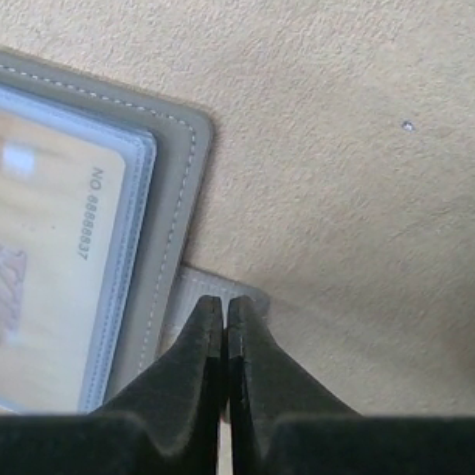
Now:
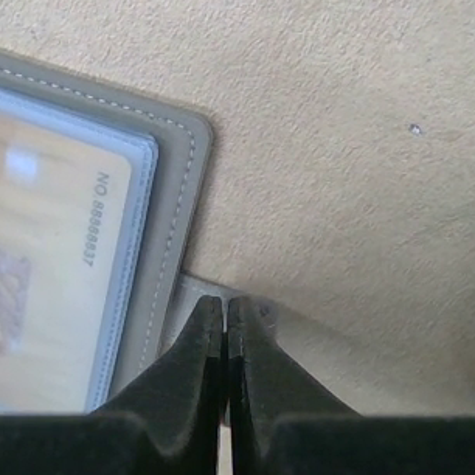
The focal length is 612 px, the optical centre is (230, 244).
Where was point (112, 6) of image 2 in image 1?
[115, 7]
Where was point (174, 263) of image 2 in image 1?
[175, 255]
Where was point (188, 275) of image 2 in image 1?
[188, 267]
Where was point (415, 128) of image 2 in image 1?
[408, 124]
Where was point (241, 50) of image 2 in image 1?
[240, 49]
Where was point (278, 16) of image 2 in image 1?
[276, 17]
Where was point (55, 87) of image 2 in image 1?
[58, 85]
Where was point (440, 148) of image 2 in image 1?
[431, 144]
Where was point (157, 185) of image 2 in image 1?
[159, 180]
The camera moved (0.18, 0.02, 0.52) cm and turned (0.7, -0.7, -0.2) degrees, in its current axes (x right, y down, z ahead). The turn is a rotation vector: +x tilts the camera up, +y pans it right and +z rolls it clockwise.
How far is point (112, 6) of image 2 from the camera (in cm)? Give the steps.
Same point in image 1: (115, 7)
Lens distortion: small
Without the rotation = (115, 7) rotated by (-0.7, 0.7, 0.2) degrees = (124, 16)
Disparity in x = 124 − 112 = 12 px
Pixels from centre = 124 − 230 = -106 px
Depth = (focal length × move right − pixels from centre × move ahead) ÷ disparity = (612 × 0.18 − (-106) × 0.52) ÷ 12 = (110.16 − (-55.12)) ÷ 12 = 165.28 ÷ 12 = 13.8 cm
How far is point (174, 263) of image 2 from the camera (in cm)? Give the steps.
Same point in image 1: (175, 255)
Lens distortion: small
Without the rotation = (175, 255) rotated by (-0.7, 0.7, 0.2) degrees = (182, 262)
Disparity in x = 182 − 174 = 8 px, too small to triangulate
Depth by eye ≈ 15.6 cm
